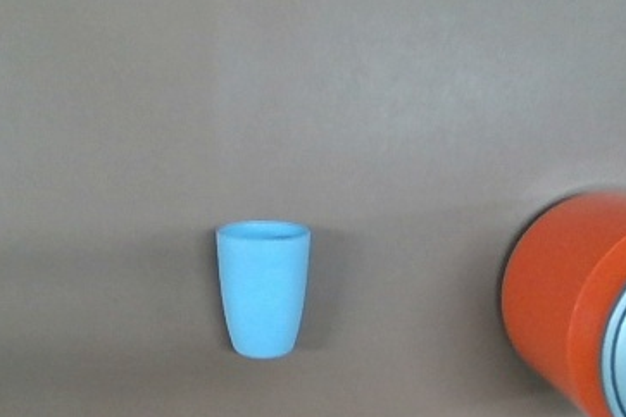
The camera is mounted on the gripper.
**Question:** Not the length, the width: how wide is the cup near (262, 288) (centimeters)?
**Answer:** 7.3 centimeters

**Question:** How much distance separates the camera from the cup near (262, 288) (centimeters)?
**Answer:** 54.1 centimeters

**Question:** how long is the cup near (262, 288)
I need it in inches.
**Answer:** 4.8 inches

